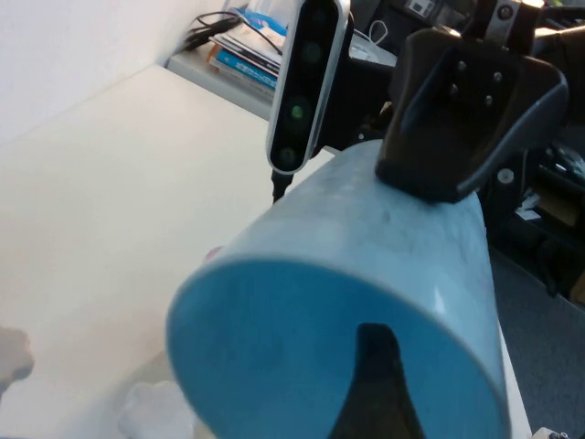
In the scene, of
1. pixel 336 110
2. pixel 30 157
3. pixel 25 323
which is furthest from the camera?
pixel 30 157

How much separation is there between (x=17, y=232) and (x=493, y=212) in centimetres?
48.6

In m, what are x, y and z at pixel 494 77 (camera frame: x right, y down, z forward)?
(0.070, -0.051, 0.190)

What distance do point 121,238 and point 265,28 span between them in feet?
2.752

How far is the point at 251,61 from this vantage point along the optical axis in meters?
1.164

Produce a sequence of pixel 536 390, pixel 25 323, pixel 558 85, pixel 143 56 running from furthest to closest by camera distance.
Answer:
pixel 536 390 → pixel 143 56 → pixel 25 323 → pixel 558 85

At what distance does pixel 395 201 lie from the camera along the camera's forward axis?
15.3 cm

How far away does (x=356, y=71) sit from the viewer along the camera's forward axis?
0.920 ft

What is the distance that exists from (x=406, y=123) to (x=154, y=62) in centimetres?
98.9

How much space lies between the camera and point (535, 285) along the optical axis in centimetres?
268.6

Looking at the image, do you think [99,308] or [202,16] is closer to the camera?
[99,308]

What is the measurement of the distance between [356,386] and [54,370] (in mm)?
422

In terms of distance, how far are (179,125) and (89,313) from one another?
50.6 centimetres

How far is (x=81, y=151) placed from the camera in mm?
751

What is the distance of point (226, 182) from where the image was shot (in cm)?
84.1

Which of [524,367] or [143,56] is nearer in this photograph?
[143,56]

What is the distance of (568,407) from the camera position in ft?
6.317

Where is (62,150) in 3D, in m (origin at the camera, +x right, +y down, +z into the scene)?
(-0.299, -0.101, 0.734)

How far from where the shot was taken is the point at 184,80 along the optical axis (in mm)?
1147

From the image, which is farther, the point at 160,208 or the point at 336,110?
the point at 160,208

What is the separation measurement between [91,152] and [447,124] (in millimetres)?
667

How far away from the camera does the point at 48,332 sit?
47.6 centimetres

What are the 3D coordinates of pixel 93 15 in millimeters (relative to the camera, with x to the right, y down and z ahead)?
(-274, -297, 781)
